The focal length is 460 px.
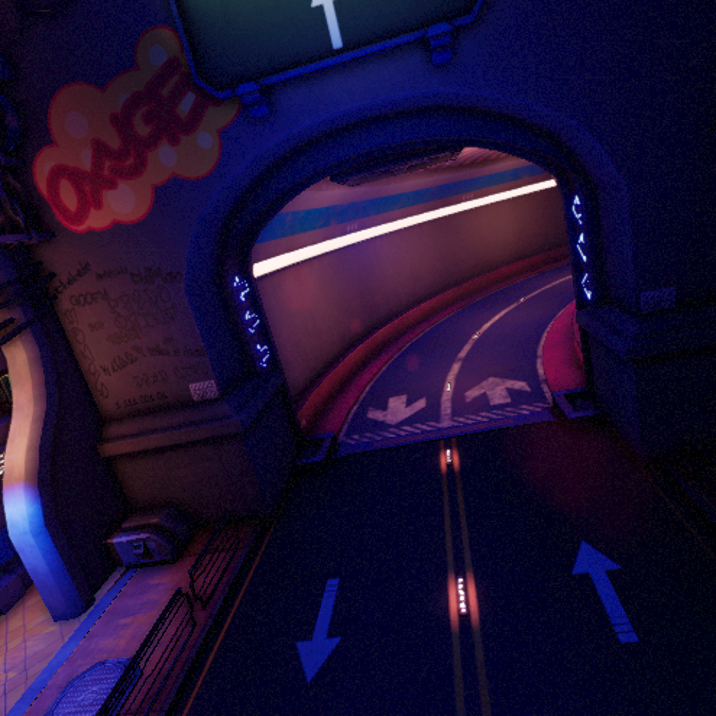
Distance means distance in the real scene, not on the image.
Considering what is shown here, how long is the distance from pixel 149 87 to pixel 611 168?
13007 millimetres

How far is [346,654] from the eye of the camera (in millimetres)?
10857

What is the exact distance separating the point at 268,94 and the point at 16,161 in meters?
7.77

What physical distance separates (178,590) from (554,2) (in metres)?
17.6

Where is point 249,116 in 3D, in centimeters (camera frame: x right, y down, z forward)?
(-300, -677, 1287)

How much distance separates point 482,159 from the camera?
38.7 m

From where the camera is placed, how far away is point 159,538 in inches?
602

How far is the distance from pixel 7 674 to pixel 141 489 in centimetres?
564

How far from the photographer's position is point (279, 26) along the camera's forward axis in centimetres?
1149

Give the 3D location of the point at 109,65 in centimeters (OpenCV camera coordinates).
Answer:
(-690, -817, 1298)

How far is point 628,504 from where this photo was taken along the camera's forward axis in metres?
12.8

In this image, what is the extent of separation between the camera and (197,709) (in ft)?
34.9

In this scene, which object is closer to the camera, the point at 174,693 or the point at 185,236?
the point at 174,693

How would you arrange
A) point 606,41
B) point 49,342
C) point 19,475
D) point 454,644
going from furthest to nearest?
1. point 49,342
2. point 19,475
3. point 606,41
4. point 454,644

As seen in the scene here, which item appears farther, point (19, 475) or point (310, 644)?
point (19, 475)

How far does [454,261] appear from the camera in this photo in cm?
4243

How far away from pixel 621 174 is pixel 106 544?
19129mm

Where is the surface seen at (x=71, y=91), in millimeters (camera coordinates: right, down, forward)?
(-8119, -7610, 13356)

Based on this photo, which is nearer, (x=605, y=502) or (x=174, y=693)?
(x=174, y=693)

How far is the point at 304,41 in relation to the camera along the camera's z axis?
453 inches

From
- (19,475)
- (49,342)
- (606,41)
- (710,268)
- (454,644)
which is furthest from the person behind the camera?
(49,342)

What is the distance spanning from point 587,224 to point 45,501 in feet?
61.0

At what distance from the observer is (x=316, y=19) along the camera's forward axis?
1132cm
